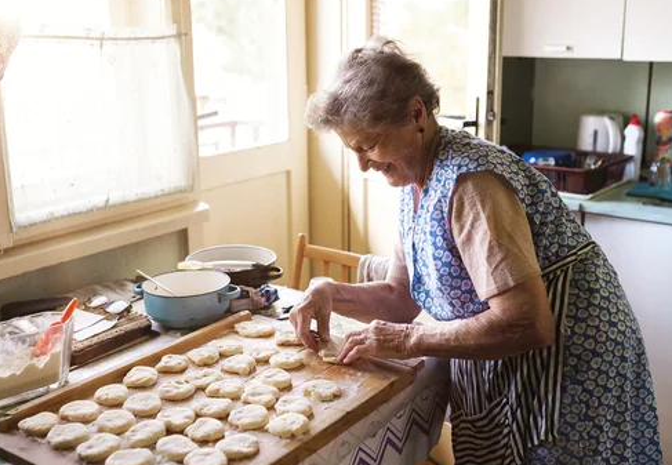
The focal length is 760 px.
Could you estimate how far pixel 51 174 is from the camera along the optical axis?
1.93 m

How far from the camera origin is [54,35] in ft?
6.10

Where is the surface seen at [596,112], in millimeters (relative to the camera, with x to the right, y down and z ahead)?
(1011, -465, 2983)

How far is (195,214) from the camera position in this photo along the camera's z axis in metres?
2.32

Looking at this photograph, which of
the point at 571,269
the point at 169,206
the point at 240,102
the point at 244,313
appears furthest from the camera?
the point at 240,102

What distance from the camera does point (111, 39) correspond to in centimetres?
201

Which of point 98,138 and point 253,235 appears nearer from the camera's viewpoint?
point 98,138

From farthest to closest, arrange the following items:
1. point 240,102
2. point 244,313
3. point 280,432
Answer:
point 240,102 → point 244,313 → point 280,432

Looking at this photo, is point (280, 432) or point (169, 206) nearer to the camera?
point (280, 432)

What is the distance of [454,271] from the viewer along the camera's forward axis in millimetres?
1453

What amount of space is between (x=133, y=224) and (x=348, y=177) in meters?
1.30

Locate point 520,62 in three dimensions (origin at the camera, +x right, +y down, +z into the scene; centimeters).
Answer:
(74, -68, 308)

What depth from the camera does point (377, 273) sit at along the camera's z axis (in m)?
1.97

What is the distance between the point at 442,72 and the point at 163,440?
6.72 feet

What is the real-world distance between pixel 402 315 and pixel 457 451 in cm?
34

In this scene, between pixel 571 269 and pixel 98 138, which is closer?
pixel 571 269

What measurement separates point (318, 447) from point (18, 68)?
3.86 feet

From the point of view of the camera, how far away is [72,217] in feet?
6.46

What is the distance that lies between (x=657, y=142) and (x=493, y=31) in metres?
0.71

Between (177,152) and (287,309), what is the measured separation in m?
0.70

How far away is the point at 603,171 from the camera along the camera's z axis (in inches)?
106

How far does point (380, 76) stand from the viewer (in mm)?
1446

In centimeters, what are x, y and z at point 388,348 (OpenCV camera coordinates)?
(10, 22, 148)
